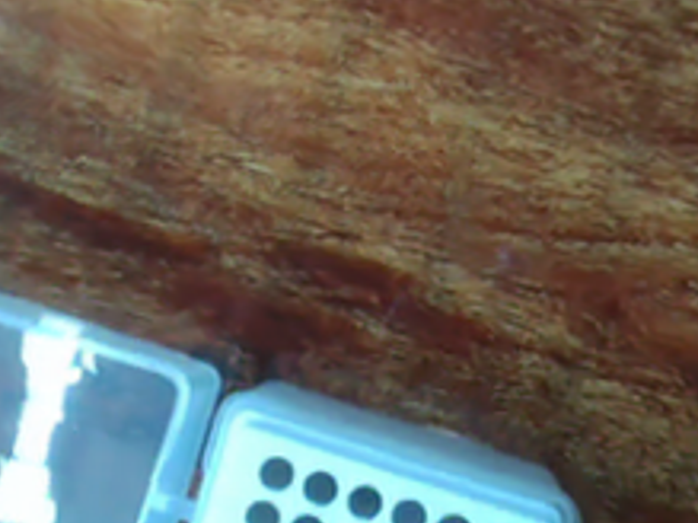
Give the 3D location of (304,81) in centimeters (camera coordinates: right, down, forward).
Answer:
(-1.2, -4.7, 37.8)

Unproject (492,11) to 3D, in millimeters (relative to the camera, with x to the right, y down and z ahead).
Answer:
(37, -65, 374)

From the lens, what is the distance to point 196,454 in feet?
1.252

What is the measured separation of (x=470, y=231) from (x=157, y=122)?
87 millimetres

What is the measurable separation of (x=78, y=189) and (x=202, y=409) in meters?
0.067

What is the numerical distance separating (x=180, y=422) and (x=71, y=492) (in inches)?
1.44

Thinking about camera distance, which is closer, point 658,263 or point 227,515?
point 227,515

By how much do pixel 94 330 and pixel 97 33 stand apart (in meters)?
0.078

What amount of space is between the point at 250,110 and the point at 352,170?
31 millimetres

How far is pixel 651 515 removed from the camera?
0.377 m

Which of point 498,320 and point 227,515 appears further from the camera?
point 498,320

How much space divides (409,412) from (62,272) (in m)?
0.099

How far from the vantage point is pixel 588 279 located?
0.375 metres

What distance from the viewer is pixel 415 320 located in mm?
379

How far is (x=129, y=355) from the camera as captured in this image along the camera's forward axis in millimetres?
383

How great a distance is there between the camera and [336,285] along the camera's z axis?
1.248 feet

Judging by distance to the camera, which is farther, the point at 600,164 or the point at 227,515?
the point at 600,164

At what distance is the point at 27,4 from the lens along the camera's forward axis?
383 millimetres

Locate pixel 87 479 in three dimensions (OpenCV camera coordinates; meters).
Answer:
(-0.070, 0.058, 0.386)

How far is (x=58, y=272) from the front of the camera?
385mm

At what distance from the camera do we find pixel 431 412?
0.380m
